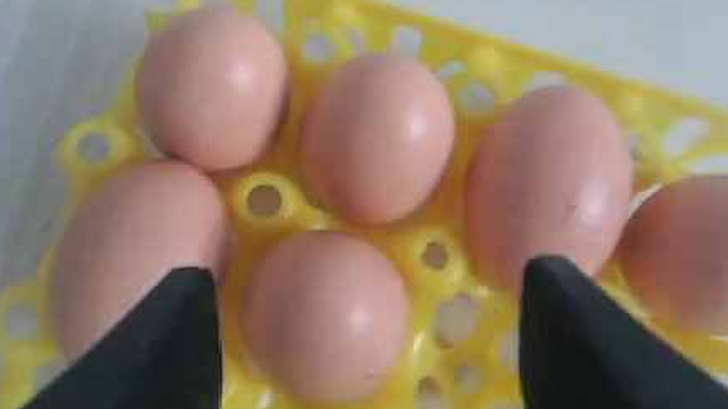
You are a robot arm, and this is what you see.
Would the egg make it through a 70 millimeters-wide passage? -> Yes.
